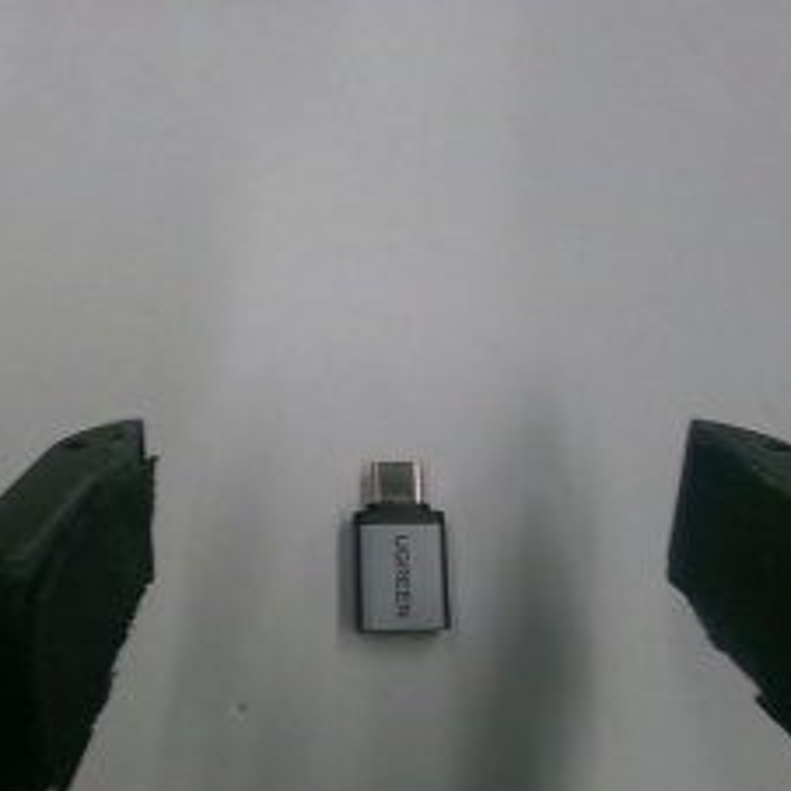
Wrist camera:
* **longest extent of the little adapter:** 0.026 meters
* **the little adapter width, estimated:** 0.014 meters
